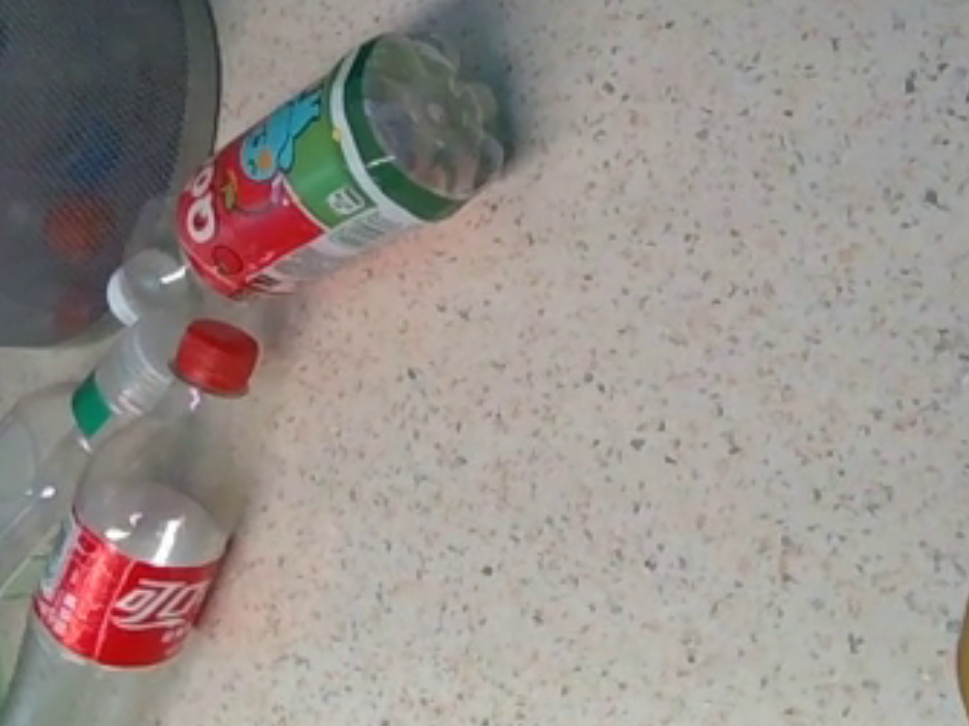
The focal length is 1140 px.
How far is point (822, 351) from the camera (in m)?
0.305
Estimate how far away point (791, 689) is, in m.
0.294
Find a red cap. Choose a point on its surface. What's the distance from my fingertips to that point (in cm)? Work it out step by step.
Where the fingertips would meet: at (454, 617), depth ≈ 9.3 cm
Red cap: at (218, 357), depth ≈ 42.3 cm
Ahead = object depth − fingertip depth = 42.3 − 9.3 = 33.0 cm
Right of the fingertips ≈ -8.3 cm
Down from the fingertips ≈ 2.5 cm
Straight-line distance = √(ahead² + right² + down²) = √(33.0² + (-8.3)² + 2.5²) = 34.1 cm
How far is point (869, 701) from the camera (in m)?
0.280
